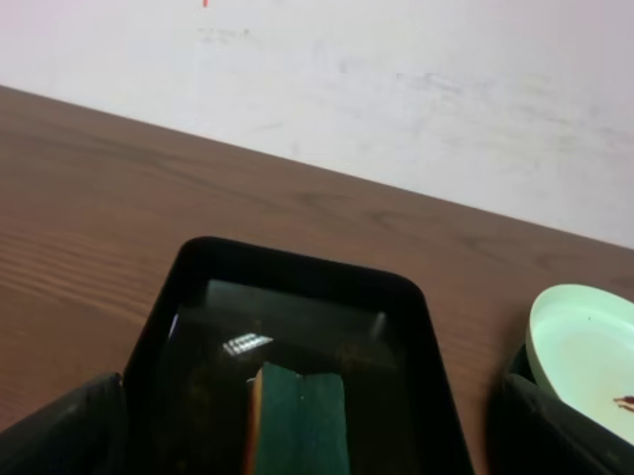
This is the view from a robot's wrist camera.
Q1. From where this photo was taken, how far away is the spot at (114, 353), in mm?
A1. 290

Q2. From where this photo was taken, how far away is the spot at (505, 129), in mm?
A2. 562

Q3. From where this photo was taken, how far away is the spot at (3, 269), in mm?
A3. 328

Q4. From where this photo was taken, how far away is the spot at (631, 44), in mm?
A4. 502

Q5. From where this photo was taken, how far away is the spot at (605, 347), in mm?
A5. 381

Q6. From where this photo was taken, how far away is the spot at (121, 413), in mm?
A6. 94

